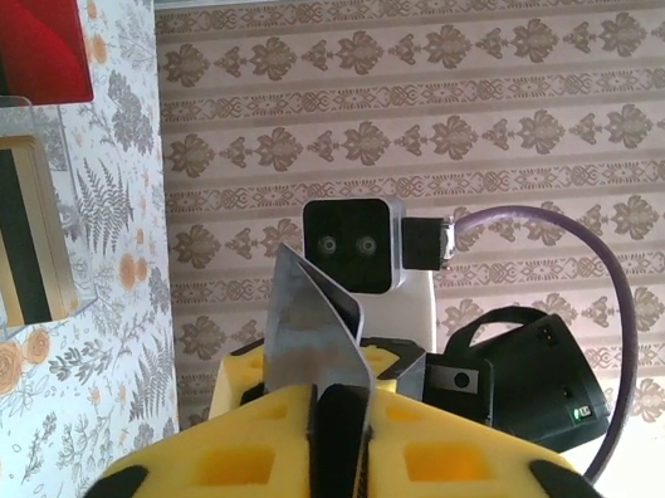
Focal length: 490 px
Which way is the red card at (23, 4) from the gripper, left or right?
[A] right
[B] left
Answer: [B]
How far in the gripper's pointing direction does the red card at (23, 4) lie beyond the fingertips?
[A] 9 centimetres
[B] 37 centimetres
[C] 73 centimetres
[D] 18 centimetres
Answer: [D]
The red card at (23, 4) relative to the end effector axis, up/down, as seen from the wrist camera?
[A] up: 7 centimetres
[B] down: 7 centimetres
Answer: [A]
